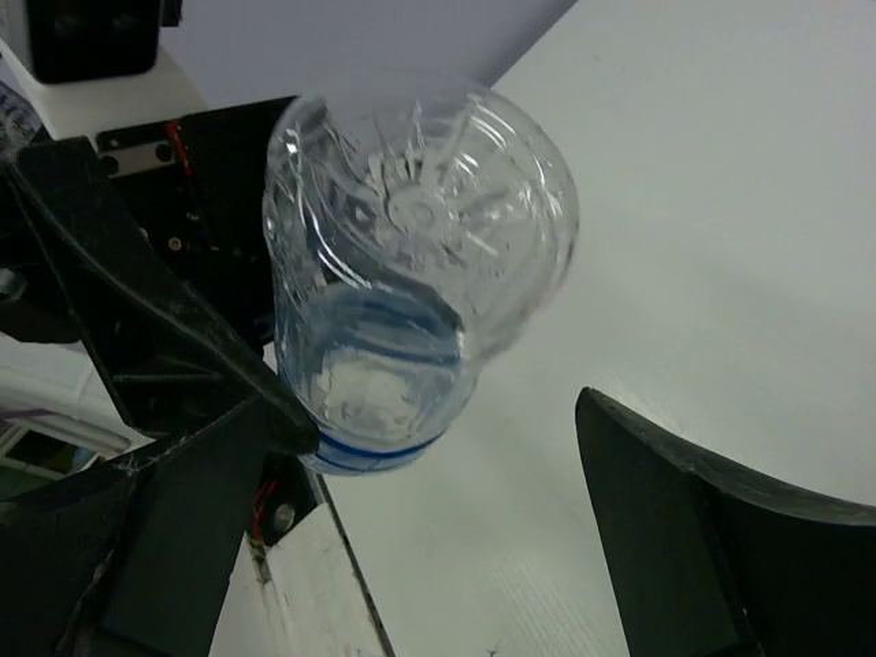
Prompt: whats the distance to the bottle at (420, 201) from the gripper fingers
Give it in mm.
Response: 59 millimetres

